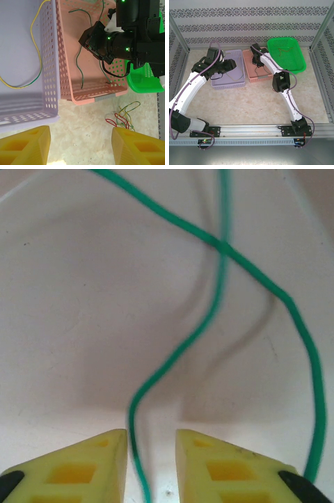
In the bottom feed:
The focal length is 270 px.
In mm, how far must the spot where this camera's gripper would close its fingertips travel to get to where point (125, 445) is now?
10

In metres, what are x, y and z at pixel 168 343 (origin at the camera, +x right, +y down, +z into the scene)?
(0.000, 0.003, 0.103)

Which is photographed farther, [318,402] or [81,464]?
[318,402]

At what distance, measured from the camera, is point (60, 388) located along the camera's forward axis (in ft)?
0.351

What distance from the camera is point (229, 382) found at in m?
0.103

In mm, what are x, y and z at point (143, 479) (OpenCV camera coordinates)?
(-9, 57, 107)

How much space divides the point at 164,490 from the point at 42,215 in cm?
11.8

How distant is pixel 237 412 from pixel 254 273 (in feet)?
0.168

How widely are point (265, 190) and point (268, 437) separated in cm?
8.8

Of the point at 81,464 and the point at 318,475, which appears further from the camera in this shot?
the point at 318,475

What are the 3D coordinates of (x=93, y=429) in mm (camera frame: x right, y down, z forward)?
(-29, 38, 107)

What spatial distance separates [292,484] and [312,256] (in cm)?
7.4

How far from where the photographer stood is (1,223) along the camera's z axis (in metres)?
0.103

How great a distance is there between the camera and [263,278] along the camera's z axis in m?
0.099

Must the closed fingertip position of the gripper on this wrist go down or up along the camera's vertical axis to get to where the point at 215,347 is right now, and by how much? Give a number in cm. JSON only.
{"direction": "up", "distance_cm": 3.2}

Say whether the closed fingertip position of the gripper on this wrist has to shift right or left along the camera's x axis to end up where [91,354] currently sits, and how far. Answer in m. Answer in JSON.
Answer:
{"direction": "left", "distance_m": 0.024}

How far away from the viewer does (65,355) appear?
106 mm

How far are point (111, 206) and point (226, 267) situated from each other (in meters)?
0.048

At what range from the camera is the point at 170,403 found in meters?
0.105

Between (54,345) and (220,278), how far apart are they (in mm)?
69

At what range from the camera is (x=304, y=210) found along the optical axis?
0.315 ft

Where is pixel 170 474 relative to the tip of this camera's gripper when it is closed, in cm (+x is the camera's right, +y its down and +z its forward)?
(0.6, 1.8, 1.4)

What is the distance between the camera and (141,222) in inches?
3.94

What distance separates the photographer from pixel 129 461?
107 millimetres
